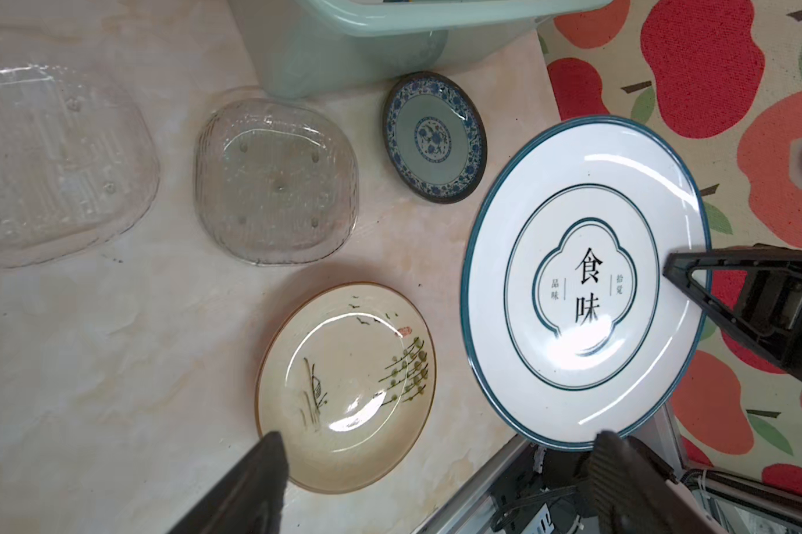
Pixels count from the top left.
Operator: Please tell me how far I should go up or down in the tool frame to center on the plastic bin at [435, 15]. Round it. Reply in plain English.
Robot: Nudge it 9 centimetres up.
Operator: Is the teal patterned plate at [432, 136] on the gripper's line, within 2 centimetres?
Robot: no
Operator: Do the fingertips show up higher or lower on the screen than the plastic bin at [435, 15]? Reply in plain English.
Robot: The fingertips are lower in the picture.
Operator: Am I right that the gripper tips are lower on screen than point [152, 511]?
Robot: No.
